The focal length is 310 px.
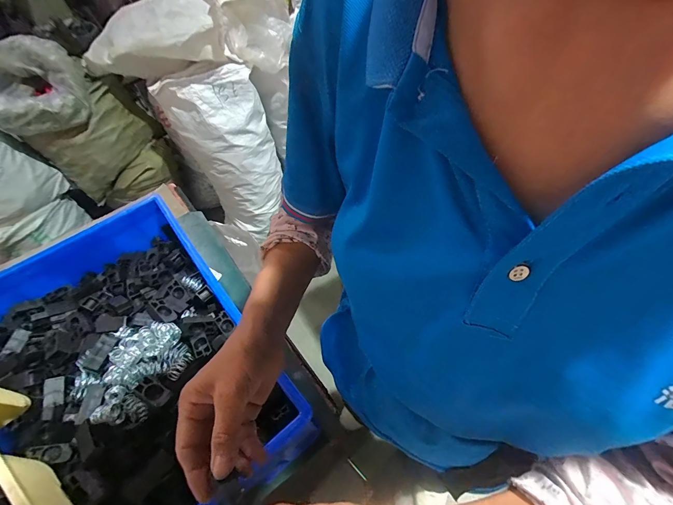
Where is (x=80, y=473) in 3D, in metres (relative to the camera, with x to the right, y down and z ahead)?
(-0.250, 0.216, 0.304)

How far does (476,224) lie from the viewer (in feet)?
0.538

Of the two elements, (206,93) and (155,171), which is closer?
(206,93)

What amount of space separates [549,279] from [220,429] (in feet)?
0.821

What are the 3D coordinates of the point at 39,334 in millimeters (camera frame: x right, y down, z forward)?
(-420, 116, 440)

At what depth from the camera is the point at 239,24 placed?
3.545 ft

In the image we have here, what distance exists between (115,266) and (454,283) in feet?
1.877

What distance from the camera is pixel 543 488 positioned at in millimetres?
226

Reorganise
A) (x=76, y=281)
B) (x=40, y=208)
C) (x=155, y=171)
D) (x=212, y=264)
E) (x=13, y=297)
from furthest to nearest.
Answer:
(x=155, y=171)
(x=40, y=208)
(x=212, y=264)
(x=76, y=281)
(x=13, y=297)

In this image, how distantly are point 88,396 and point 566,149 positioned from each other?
1.652ft

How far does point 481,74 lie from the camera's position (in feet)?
0.446

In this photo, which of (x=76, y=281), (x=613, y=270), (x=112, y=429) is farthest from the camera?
(x=76, y=281)

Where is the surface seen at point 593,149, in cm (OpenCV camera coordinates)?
(9.9, -4.0, 11.9)

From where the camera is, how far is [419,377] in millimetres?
262

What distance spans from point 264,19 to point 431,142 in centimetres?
128.4

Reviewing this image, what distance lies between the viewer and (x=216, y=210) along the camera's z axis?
7.173ft

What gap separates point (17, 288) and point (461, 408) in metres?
0.640

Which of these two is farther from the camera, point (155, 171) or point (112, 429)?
point (155, 171)

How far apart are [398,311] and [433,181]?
99 mm

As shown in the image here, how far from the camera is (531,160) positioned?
132 millimetres

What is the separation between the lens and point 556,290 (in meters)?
0.154

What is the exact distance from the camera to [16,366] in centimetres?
39.4

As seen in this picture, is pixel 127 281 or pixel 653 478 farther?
pixel 127 281
